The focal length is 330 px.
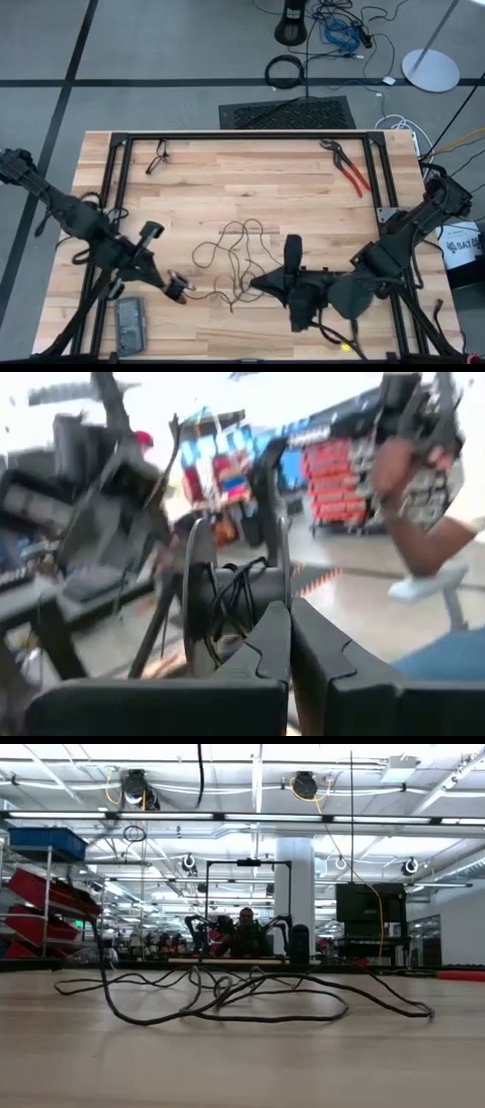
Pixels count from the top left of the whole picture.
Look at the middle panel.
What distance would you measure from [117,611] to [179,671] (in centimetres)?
40.5

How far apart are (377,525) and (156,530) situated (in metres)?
3.742

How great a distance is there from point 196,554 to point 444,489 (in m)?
3.708

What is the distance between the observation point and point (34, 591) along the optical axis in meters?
1.092

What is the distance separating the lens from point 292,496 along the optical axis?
528.6 centimetres

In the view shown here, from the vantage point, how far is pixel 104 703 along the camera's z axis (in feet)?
0.116

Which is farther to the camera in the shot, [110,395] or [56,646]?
[56,646]

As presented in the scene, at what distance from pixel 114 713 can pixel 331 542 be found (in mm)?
4250

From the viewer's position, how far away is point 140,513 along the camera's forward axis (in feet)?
1.105

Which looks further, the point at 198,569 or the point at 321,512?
the point at 321,512

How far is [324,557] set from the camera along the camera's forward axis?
3647mm

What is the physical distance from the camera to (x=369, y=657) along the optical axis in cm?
6.4

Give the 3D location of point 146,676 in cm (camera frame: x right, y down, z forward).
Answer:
(-24.3, 31.1, 83.7)

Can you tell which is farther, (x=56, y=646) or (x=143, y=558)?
(x=56, y=646)

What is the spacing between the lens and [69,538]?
28.2 cm

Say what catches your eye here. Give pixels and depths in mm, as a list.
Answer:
- person (460, 524): 788 mm

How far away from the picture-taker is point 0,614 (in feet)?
3.112

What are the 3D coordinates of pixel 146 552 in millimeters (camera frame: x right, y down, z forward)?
(-93, -1, 325)
